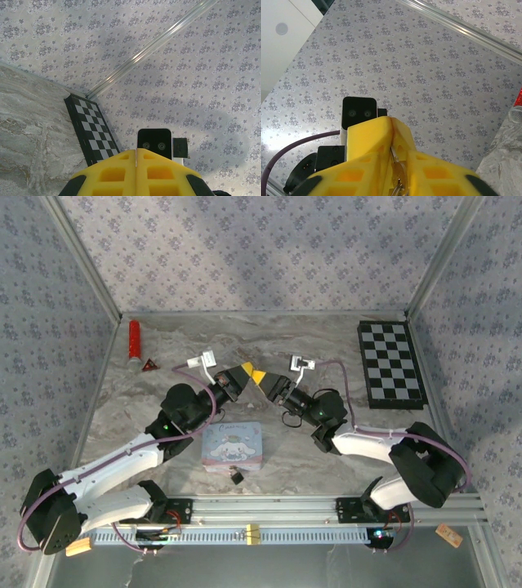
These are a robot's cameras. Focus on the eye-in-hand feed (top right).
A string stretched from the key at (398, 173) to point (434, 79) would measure 64.0 cm.
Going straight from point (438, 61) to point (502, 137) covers 38.2 cm.
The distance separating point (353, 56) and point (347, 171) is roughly 73.0 cm.
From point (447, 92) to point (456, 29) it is 29.5 cm.
